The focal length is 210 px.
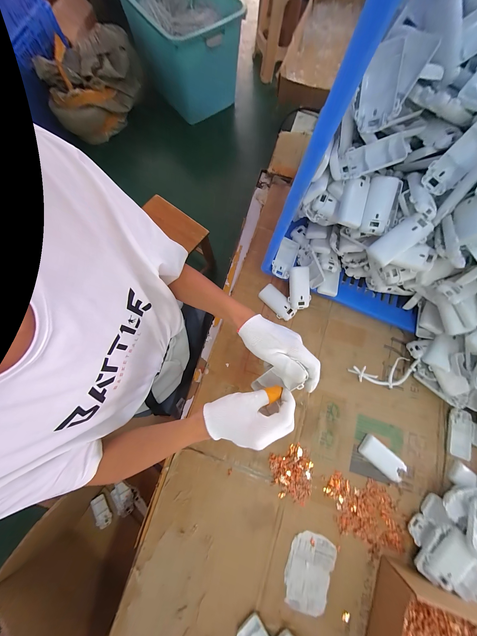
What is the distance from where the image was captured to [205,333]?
0.58 meters

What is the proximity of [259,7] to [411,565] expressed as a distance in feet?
10.50

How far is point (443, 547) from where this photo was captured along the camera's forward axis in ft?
1.20

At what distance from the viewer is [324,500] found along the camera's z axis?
0.40 metres

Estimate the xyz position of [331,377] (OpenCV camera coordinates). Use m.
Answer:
(0.208, 0.132, 0.460)

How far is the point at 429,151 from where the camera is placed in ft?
1.09

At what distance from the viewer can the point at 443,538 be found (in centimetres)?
37.1

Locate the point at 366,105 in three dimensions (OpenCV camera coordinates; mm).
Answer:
(194, -323, 313)

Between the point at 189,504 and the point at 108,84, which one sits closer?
the point at 189,504

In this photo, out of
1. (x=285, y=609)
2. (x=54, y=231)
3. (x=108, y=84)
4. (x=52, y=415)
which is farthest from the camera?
(x=108, y=84)

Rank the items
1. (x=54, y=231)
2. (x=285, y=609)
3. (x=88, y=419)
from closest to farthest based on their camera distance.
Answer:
(x=54, y=231)
(x=88, y=419)
(x=285, y=609)

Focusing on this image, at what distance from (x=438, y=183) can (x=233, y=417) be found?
1.593ft

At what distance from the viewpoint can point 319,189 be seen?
34.9cm

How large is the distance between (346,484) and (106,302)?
0.53 meters

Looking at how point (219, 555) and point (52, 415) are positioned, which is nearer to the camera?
point (52, 415)

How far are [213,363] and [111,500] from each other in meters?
0.67

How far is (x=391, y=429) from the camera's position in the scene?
1.430 feet

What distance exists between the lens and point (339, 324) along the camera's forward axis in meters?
0.49

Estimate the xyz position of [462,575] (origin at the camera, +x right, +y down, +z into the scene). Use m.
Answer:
(0.377, 0.433, 0.348)

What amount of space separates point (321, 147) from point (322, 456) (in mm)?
505

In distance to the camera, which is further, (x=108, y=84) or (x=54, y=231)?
(x=108, y=84)

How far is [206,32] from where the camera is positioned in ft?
3.47

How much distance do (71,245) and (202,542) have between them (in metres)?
0.52
